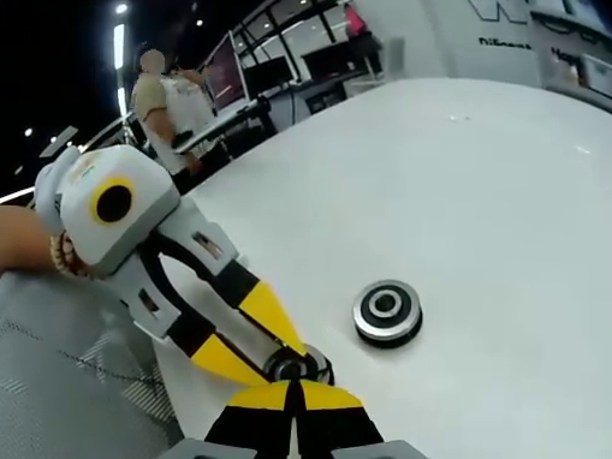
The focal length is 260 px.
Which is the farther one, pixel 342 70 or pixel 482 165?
pixel 342 70

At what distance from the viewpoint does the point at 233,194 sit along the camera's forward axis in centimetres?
43.8

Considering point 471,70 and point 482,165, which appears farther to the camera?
point 471,70

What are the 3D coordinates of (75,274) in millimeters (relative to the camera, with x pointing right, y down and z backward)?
(-215, 35, -163)

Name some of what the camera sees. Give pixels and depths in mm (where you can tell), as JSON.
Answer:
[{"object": "wheel", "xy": [298, 368], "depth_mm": 130}, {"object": "person", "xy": [165, 100]}]

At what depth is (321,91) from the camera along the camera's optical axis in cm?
198.7

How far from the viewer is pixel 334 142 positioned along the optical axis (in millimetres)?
468

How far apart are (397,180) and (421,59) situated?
6.807ft

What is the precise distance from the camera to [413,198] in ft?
0.818

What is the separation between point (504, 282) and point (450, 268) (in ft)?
0.148

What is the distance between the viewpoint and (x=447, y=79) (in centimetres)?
76.0

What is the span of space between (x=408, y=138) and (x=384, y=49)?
85.85 inches

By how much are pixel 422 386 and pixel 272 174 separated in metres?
0.395

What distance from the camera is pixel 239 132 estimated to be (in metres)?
2.417

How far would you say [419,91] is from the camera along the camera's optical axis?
2.173 ft

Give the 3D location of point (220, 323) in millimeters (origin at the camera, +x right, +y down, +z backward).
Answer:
(-75, 82, -204)

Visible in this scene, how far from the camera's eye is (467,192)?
0.746ft

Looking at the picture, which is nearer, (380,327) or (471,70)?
(380,327)
